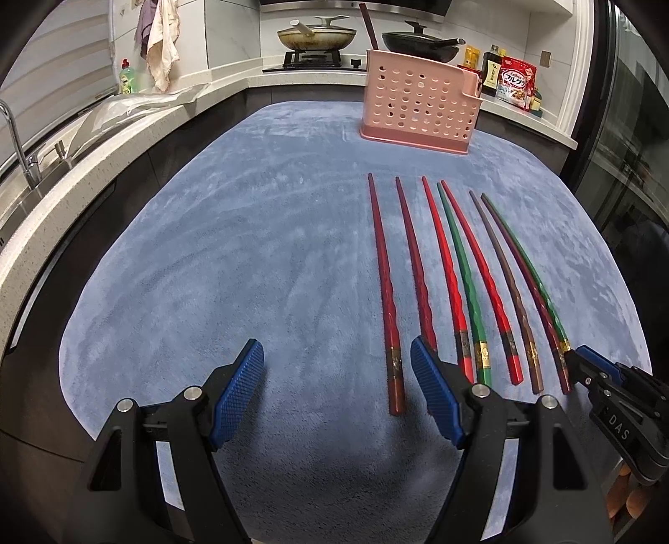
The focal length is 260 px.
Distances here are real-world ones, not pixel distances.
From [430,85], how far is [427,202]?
0.20m

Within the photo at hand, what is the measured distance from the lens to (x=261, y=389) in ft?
0.42

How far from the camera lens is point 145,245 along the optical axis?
196 mm

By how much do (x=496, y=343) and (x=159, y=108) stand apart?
2.193ft

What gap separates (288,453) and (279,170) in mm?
274

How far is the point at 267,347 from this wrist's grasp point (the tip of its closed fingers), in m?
0.04

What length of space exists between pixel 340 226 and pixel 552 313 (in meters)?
0.21

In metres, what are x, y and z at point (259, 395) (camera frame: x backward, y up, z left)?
(-0.127, -0.069, 0.043)

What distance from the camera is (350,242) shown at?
0.20 m

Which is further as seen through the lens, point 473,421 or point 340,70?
point 340,70

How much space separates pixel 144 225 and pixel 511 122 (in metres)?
1.08

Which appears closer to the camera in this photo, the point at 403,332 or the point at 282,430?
the point at 282,430

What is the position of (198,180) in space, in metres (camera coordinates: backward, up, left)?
(-0.268, 0.111, 0.166)

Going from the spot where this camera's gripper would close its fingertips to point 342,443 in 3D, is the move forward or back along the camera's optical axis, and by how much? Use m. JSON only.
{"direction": "back", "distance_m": 0.018}

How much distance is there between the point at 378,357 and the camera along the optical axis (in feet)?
0.48

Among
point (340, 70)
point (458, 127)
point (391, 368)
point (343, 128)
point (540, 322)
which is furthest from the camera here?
point (340, 70)

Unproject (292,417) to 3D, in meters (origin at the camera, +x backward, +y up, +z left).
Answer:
(-0.121, -0.078, 0.023)

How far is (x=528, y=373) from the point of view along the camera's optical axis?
0.14 m

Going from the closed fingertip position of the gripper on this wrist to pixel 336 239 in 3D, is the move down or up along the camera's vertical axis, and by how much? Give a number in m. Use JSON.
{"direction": "up", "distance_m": 0.061}

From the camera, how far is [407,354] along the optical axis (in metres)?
0.15

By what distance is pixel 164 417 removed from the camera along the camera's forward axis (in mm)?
62

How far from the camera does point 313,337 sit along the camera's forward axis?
0.499 feet

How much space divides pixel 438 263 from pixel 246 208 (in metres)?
0.18

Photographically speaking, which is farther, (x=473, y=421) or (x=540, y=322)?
(x=540, y=322)

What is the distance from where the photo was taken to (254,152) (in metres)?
0.31

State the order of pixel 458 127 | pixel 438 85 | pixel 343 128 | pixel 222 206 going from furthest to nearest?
pixel 343 128 > pixel 458 127 > pixel 438 85 > pixel 222 206

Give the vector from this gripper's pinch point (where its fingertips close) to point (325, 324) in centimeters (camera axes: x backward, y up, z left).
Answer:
(-2.7, 0.2, 0.6)
